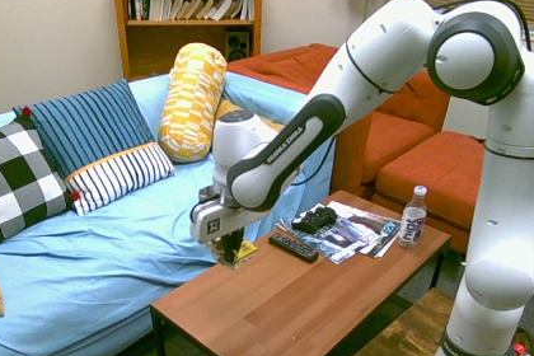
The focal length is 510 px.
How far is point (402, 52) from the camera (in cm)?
70.4
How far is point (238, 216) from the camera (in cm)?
106.2
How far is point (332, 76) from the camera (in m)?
0.77
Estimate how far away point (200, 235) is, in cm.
101.6
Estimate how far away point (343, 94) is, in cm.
76.4
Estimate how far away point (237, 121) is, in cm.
91.7
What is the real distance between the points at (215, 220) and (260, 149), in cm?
19.1
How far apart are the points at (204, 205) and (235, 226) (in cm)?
10.3
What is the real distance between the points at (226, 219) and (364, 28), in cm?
45.9
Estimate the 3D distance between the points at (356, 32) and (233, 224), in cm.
46.0
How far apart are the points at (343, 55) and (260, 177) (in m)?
0.23
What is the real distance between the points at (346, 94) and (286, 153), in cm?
12.7
